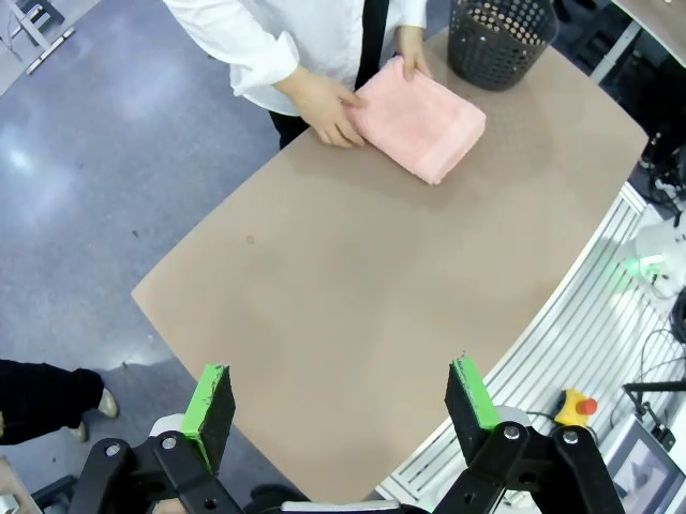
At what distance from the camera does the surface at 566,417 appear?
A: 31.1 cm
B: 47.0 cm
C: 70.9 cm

C

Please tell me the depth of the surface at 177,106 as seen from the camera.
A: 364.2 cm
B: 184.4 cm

B

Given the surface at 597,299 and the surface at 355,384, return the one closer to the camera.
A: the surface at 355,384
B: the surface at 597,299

A

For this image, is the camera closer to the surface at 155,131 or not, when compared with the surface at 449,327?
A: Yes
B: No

B

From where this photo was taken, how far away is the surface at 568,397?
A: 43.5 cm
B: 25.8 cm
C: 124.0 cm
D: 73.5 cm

D

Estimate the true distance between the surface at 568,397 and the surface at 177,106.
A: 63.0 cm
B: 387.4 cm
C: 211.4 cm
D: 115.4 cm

C

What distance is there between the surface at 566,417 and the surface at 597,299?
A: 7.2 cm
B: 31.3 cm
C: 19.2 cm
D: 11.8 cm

B

